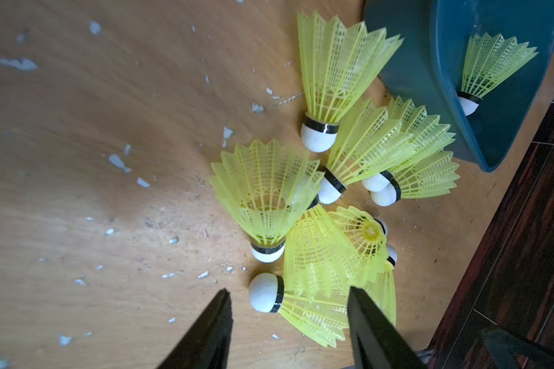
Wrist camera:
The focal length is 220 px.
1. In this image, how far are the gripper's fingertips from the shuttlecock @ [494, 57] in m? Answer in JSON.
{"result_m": 0.318}
